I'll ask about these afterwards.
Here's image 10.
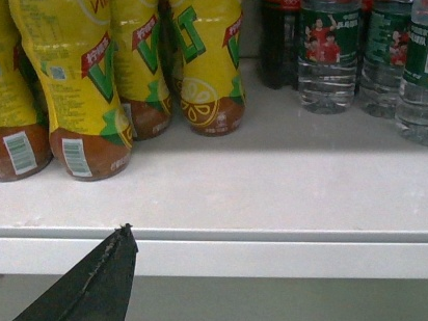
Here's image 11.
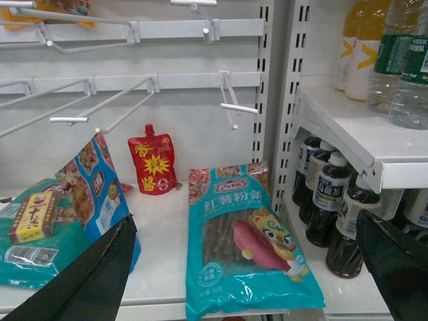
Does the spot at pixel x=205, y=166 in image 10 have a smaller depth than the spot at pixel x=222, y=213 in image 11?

Yes.

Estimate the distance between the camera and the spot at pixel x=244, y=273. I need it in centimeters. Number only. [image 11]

40.6

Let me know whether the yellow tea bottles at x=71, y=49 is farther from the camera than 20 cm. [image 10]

Yes.

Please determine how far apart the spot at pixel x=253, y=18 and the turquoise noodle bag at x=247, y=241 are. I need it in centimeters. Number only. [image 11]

43.2

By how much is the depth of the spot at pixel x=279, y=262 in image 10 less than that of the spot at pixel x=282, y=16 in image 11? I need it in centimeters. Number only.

24.9

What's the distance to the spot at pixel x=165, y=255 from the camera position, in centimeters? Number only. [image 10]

31.3

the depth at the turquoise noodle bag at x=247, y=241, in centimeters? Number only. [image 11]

45.4

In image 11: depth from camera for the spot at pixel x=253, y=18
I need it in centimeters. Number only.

53.5

